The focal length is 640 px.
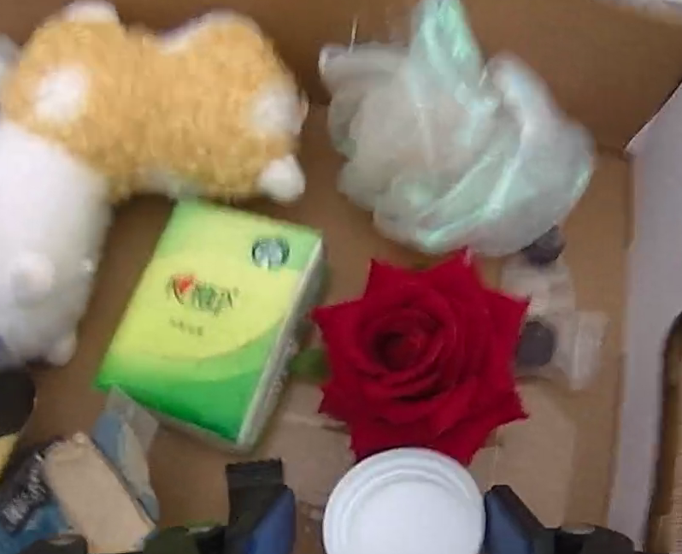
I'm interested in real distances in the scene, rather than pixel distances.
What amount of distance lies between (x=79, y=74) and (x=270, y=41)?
5.9 cm

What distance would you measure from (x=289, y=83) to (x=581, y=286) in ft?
0.364

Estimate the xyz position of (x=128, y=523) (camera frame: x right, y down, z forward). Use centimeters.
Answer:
(-5.7, 6.3, 15.1)

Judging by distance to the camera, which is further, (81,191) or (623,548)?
(81,191)

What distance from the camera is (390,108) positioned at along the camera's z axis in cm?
16.1

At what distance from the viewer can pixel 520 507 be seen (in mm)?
109

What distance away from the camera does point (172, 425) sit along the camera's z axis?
0.174 m

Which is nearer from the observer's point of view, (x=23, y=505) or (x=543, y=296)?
(x=23, y=505)

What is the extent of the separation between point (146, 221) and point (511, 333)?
127 mm

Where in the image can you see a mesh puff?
(449, 144)

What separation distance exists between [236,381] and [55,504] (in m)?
0.064

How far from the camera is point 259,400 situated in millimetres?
169

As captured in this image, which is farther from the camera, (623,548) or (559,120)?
(559,120)

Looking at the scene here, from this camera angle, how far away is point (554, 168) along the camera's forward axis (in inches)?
6.47

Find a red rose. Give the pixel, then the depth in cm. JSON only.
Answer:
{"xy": [420, 353], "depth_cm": 15.6}

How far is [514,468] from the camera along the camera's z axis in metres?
0.171

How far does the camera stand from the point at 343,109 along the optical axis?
0.178 meters

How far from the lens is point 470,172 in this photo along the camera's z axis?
0.161 meters

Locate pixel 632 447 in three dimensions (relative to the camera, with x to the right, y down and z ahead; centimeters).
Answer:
(8.1, 4.6, 15.9)

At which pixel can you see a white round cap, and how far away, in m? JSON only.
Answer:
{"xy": [404, 526], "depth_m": 0.131}
